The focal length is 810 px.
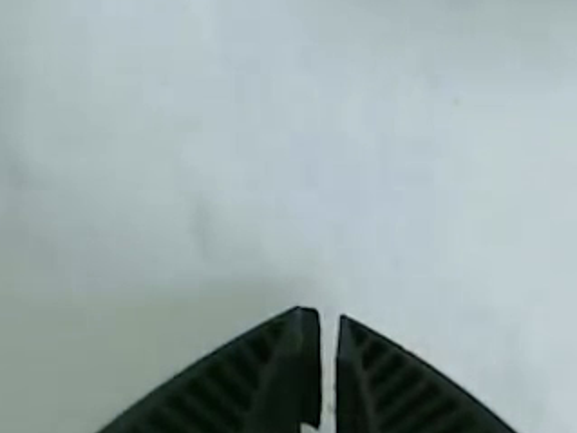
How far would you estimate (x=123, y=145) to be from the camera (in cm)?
14.0

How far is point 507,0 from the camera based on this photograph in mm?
136

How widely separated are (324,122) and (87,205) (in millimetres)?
42

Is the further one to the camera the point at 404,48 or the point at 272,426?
the point at 404,48

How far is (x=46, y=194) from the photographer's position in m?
0.140

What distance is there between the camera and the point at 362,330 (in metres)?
0.120

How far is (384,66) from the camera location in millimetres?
137

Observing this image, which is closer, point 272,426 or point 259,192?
point 272,426

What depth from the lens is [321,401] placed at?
0.130m

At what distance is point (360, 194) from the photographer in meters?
0.135

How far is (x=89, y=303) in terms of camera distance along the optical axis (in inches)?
5.43

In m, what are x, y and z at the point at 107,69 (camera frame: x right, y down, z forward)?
(-0.030, -0.025, 0.141)

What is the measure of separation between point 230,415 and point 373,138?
2.13 inches

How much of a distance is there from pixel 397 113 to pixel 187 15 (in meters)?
0.039

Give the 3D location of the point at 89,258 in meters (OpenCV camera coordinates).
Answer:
(-0.033, 0.007, 0.139)

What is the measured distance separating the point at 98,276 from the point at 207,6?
0.049 meters

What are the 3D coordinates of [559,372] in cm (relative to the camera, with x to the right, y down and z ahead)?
(4.4, 2.5, 13.0)

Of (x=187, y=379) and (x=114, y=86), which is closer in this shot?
(x=187, y=379)

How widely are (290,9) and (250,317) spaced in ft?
0.171

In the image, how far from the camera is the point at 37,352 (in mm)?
138

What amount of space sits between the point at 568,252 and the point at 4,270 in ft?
0.306
